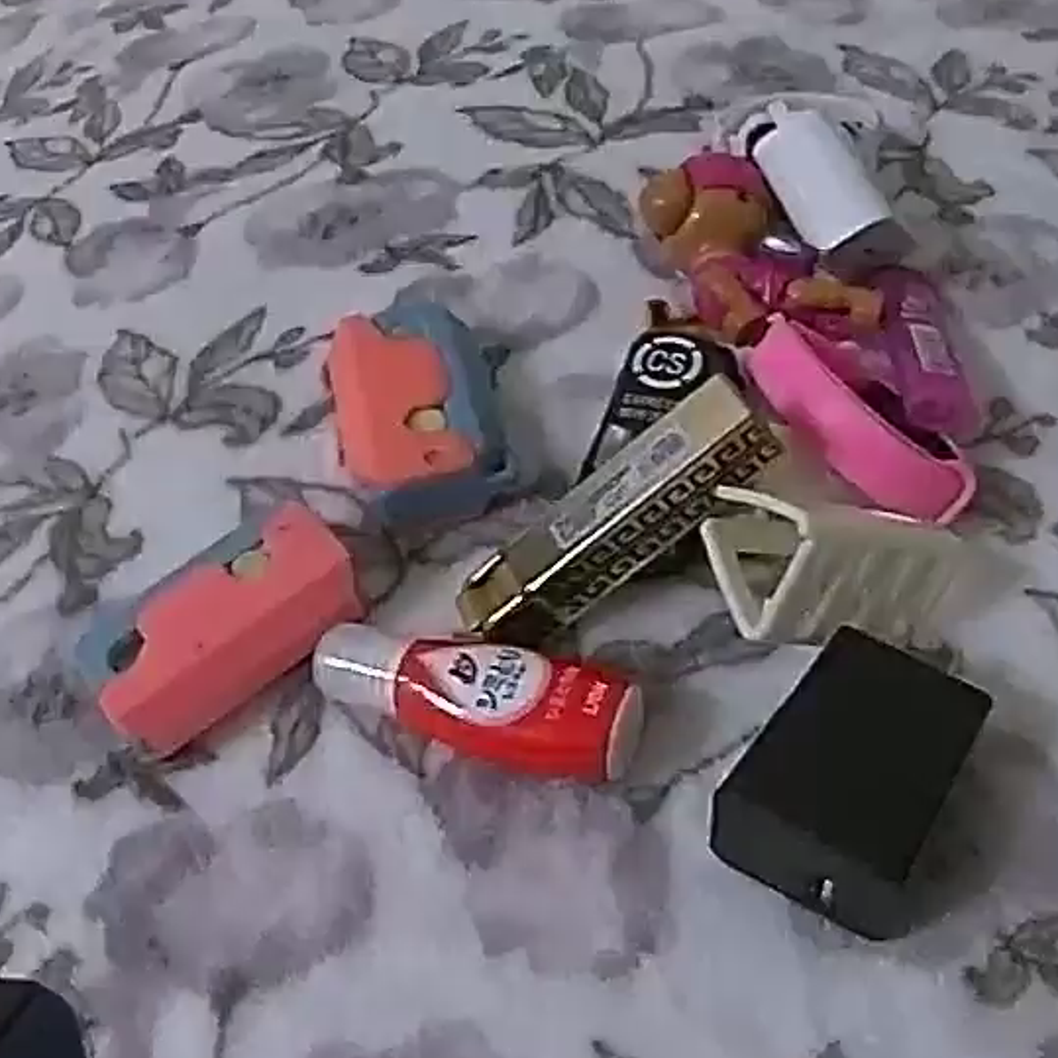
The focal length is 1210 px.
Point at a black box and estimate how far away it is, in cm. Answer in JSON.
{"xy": [831, 807], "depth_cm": 22.9}
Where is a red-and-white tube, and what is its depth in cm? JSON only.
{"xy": [493, 701], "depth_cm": 26.1}
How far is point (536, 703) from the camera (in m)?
0.26
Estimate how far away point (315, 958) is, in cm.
25.0
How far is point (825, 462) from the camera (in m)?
0.28
